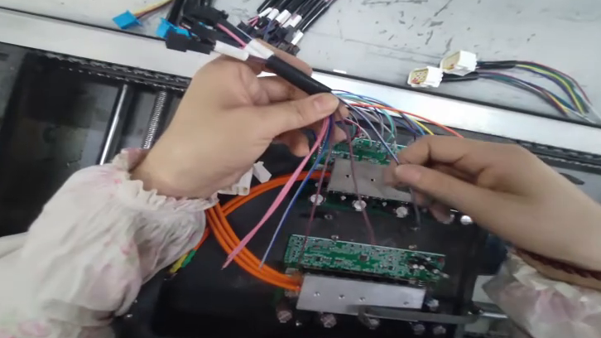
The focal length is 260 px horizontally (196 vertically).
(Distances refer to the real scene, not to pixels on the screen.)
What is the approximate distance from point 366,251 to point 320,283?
6.5 cm

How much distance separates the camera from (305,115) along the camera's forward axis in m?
0.146

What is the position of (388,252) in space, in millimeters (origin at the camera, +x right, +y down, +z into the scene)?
(89, 111, 259)

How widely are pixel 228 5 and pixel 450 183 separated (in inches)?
11.87

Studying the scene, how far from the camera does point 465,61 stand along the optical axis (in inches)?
10.54

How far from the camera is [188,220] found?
6.33 inches

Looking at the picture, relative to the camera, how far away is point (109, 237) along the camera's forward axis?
0.414 feet

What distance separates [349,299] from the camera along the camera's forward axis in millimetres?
223

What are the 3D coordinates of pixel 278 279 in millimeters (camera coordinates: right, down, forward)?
(-20, 130, 227)

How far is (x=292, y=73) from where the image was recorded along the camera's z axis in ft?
0.474

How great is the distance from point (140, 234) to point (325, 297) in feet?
0.552

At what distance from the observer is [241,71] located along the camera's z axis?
0.141 m

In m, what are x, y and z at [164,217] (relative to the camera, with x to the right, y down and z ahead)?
(-0.076, 0.036, 0.144)

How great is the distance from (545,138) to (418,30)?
0.663ft

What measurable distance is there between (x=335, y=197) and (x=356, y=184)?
0.037 m

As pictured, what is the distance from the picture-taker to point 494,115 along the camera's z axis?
0.277 m

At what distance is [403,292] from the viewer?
230 millimetres
